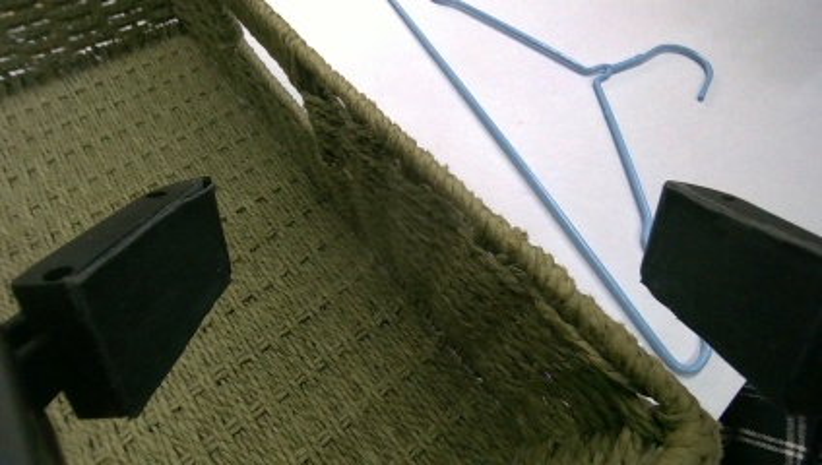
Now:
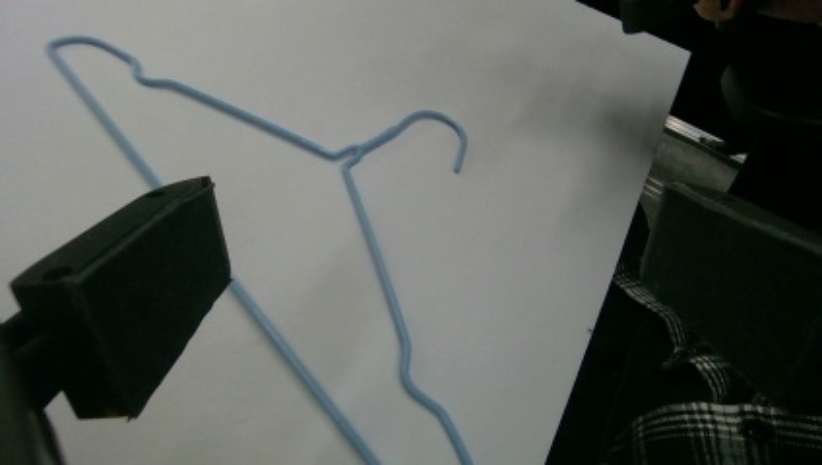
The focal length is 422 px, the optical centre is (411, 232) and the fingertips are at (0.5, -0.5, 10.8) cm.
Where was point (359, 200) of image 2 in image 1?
[609, 108]
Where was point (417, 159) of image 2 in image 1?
[662, 84]
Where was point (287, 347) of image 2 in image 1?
[551, 200]
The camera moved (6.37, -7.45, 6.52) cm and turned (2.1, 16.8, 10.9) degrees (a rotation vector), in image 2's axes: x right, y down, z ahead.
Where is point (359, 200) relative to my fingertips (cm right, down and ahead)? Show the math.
Match in image 1: (609, 108)
Lens distortion: small
With the camera's turn undone = (609, 108) rotated by (-2.1, -16.8, -10.9) degrees = (450, 113)
Disparity in x = 450 - 359 = 91 px
Pixels from centre = 450 - 411 = 39 px
Depth = (focal length * move right - pixels from centre * move ahead) / disparity = (422 * 6.37 - 39 * 6.52) / 91 = (2688.14 - 254.28) / 91 = 2433.86 / 91 = 26.7 cm
Right of the camera = (x - centre x) * depth / focal length = (359 - 411) * 26.7 / 422 = -3.3 cm
Down from the camera = (y - centre y) * depth / focal length = (200 - 232) * 26.7 / 422 = -2.0 cm
Offset = (right, down, depth) - fingertips = (-3.3, -2.0, 26.7) - (0.5, -0.5, 10.8) = (-3.8, -1.5, 15.9) cm
Between the fingers? no
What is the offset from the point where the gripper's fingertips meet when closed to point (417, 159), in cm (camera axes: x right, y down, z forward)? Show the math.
Match in image 1: (662, 84)
Lens distortion: small
With the camera's turn undone = (662, 84) rotated by (-2.1, -16.8, -10.9) degrees = (488, 87)
Disparity in y = 87 - 159 = -72 px
Pixels from centre = 87 - 232 = -145 px
Depth = (focal length * move down - pixels from centre * move ahead) / disparity = (422 * (-7.45) - (-145) * 6.52) / (-72) = (-3143.9 - (-945.4)) / (-72) = -2198.5 / (-72) = 30.5 cm
Right of the camera = (x - centre x) * depth / focal length = (417 - 411) * 30.5 / 422 = 0.4 cm
Down from the camera = (y - centre y) * depth / focal length = (159 - 232) * 30.5 / 422 = -5.3 cm
Offset = (right, down, depth) - fingertips = (0.4, -5.3, 30.5) - (0.5, -0.5, 10.8) = (-0.1, -4.8, 19.7) cm
Between the fingers? no
